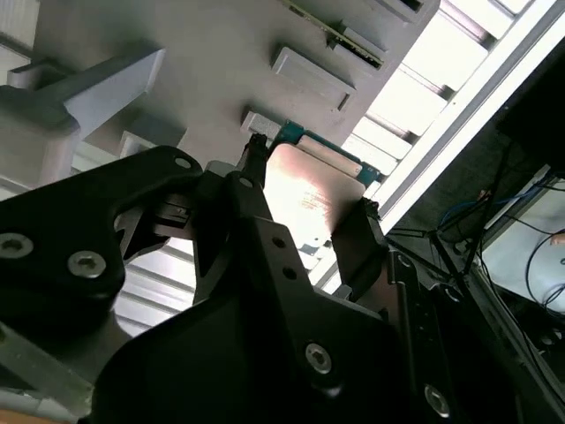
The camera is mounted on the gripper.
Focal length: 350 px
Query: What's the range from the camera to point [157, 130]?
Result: 0.242 meters
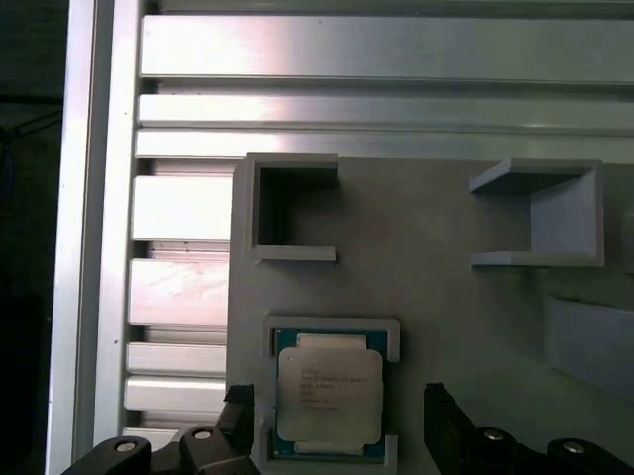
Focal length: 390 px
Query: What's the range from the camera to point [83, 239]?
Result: 0.188 meters
